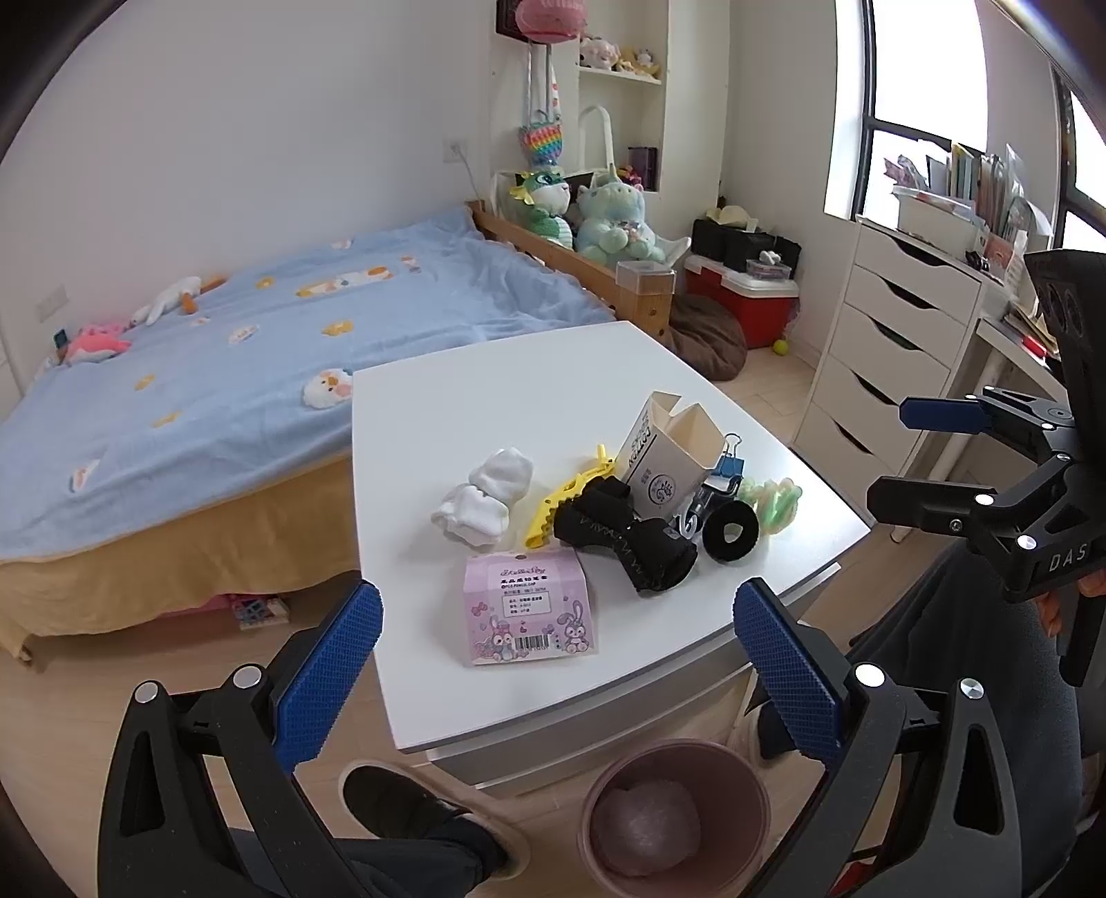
Operator: If I put my fingers on the left side of the green scrunchie at column 775, row 499, from the camera's view, are they between the green scrunchie at column 775, row 499 and the pink printed packet at column 527, row 619?
Robot: Yes
Operator: If the green scrunchie at column 775, row 499 and the pink printed packet at column 527, row 619 traded places in a tray, with the pink printed packet at column 527, row 619 moving to where the green scrunchie at column 775, row 499 is, which way in the image would the pink printed packet at column 527, row 619 move, left or right?
Robot: Right
